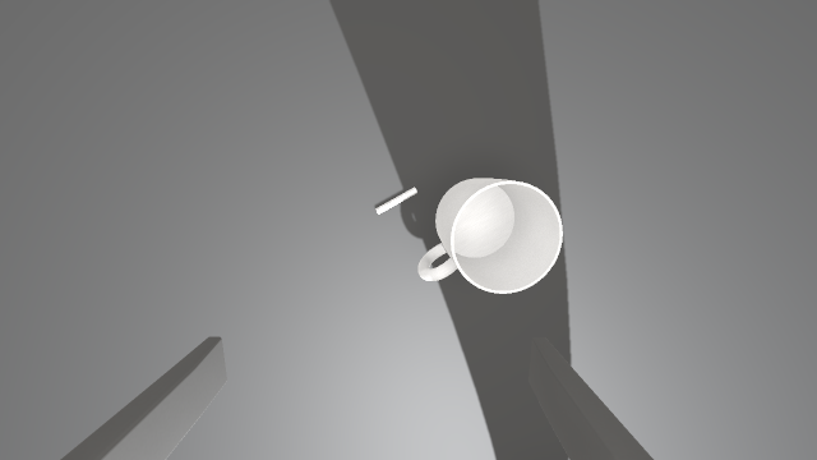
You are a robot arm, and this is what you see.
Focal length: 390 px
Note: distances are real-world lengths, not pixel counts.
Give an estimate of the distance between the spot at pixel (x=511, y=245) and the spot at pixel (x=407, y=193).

approximately 10.8 cm

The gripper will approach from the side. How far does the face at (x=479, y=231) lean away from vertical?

approximately 90°

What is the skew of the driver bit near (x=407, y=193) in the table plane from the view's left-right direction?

approximately 29°

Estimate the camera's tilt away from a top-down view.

approximately 12°

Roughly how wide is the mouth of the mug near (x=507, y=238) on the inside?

approximately 8.0 cm

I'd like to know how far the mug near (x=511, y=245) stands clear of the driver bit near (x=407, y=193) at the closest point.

approximately 2.3 cm

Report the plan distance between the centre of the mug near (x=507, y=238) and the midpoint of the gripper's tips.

approximately 9.8 cm

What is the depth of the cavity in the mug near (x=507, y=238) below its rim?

approximately 8.4 cm

